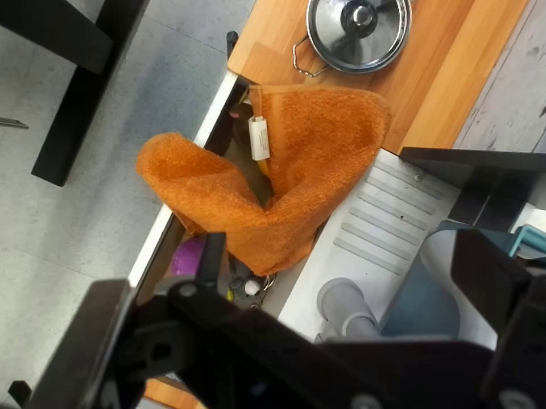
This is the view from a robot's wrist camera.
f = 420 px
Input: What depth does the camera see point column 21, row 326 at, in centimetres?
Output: About 100.9 cm
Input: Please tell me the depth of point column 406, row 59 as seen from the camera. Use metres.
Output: About 0.421 m
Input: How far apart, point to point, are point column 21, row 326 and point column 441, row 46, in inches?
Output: About 42.2 in
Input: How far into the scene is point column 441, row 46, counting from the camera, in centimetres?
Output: About 42.0 cm
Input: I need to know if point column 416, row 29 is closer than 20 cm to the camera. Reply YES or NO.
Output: NO
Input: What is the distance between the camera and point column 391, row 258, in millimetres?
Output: About 452 mm
